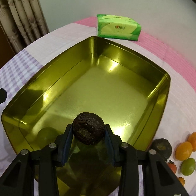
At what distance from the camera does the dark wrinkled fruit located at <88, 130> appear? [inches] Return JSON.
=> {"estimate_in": 3.9}
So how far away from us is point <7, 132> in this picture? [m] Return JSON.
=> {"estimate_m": 0.081}
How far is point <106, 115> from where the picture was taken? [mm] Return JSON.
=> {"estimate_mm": 147}
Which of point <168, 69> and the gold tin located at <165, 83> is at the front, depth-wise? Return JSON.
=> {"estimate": "gold tin located at <165, 83>"}
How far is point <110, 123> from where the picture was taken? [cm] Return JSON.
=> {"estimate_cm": 14.1}
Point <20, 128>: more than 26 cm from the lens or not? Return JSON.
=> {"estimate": false}
